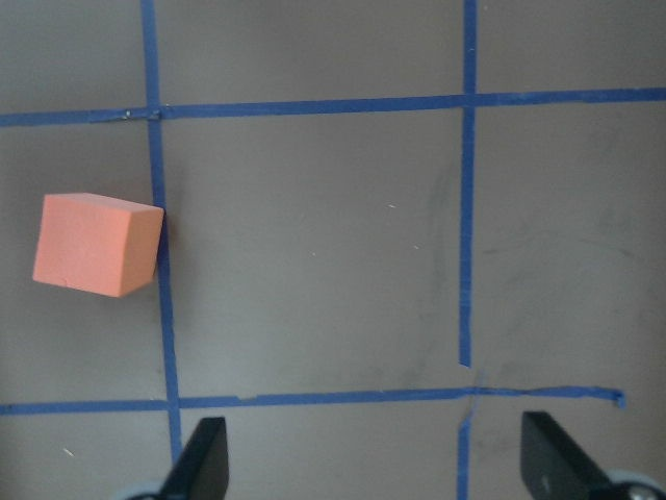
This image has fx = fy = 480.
[request] Estimate the distance from the camera to the spot at (441, 125). Tell me briefly.
[reply] Approximately 37.5 centimetres.
[request] Estimate the distance from the camera to the spot at (135, 72). Tell me briefly.
[reply] Approximately 36.8 centimetres.
[request] Estimate the distance from the camera to the spot at (493, 265). Tell me briefly.
[reply] Approximately 38.9 centimetres.
[request] Estimate the distance from the camera to the spot at (112, 42). Tell me briefly.
[reply] Approximately 36.5 centimetres.
[request] Estimate the distance from the camera to the spot at (376, 47). Tell me briefly.
[reply] Approximately 36.7 centimetres.
[request] Estimate the distance from the camera to the spot at (271, 291). Tell me briefly.
[reply] Approximately 39.2 centimetres.
